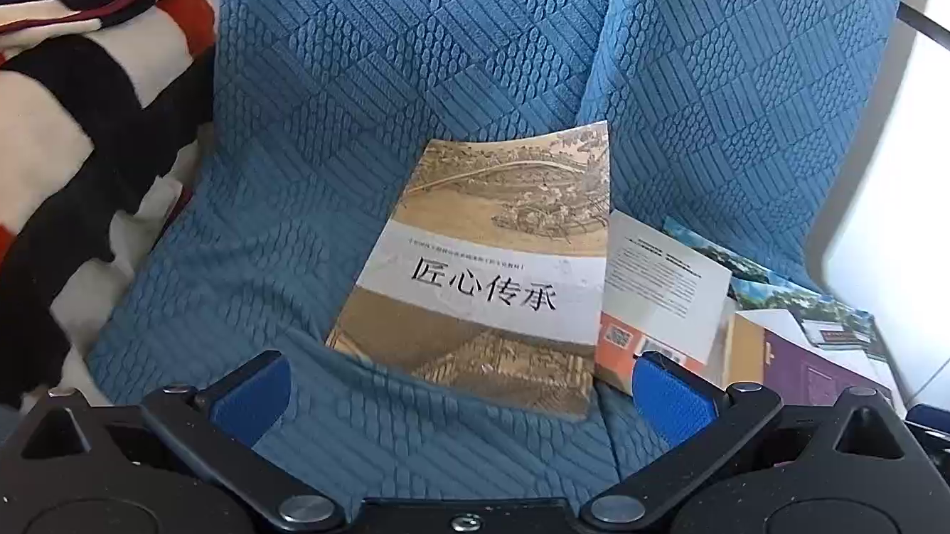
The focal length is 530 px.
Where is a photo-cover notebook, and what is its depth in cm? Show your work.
Position in the image: (476, 293)
Edge pixels: (375, 243), (604, 271)
Span in the image = √((604 - 375)² + (271 - 243)²) = 231 px
Physical span ≈ 18.7 cm
Depth = focal length · physical span / span in the image = 530 · 18.7 / 231 = 42.9 cm
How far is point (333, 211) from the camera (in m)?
0.48
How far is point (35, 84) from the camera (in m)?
0.26
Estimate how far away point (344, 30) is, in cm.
45.9
